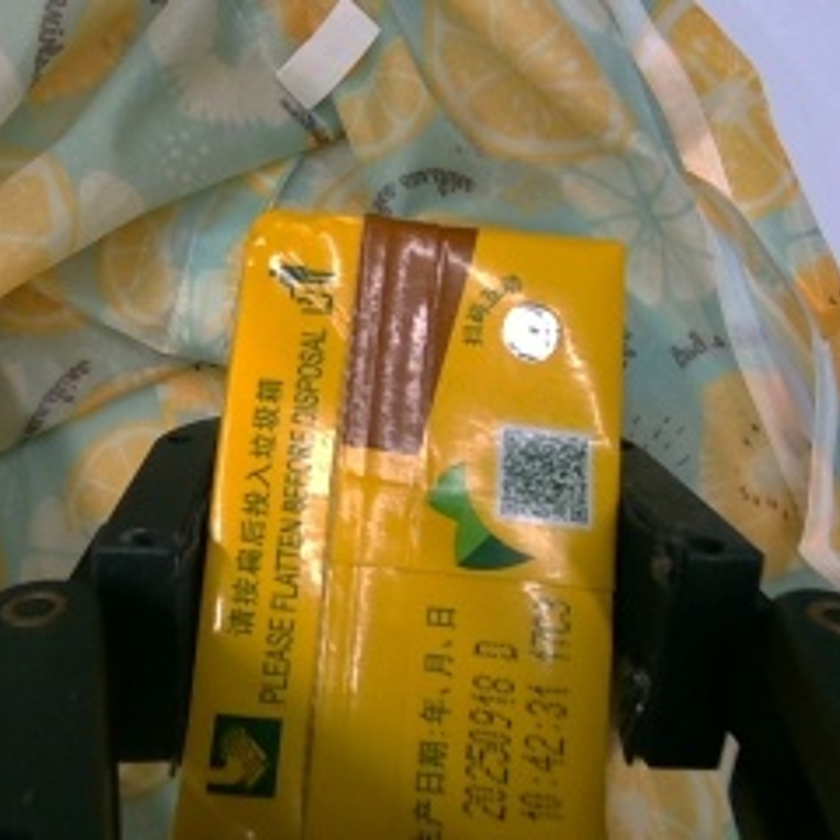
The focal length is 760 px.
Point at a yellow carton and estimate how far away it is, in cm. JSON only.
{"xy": [400, 705], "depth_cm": 6.9}
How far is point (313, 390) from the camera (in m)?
0.076
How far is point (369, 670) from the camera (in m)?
0.070
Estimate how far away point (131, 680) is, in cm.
7.2
